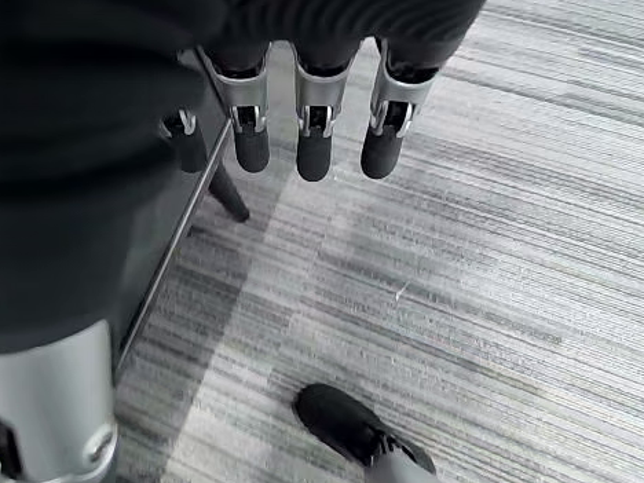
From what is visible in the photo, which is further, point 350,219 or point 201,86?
point 350,219

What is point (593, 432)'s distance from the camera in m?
0.536

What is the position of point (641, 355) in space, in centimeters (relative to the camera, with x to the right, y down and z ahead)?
(38.6, 14.0, 55.9)

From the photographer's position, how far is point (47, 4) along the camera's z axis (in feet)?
0.143

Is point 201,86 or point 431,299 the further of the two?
point 431,299

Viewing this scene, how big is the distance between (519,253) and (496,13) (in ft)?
1.248

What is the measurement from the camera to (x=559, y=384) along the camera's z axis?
55.3 centimetres

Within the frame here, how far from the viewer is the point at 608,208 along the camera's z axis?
0.615 metres

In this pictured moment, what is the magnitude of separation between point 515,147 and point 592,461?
0.410m

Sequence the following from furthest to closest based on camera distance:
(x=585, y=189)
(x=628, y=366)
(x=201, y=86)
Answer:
1. (x=585, y=189)
2. (x=628, y=366)
3. (x=201, y=86)

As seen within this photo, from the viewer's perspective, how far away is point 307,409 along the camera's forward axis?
1.773ft

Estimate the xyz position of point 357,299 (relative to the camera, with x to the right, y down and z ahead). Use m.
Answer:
(0.047, 0.080, 0.599)

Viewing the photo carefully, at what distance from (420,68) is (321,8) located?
0.147ft

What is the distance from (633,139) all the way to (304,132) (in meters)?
0.642

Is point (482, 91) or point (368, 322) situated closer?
point (368, 322)

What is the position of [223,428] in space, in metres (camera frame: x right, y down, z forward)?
(-0.133, 0.252, 0.561)

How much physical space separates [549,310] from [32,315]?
61.8cm

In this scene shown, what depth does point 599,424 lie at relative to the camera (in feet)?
1.767

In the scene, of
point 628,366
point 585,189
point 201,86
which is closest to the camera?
point 201,86

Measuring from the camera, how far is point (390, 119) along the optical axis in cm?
14.3

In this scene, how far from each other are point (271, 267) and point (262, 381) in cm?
16.0

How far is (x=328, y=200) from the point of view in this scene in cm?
64.4

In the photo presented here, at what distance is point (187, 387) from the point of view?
58.0cm
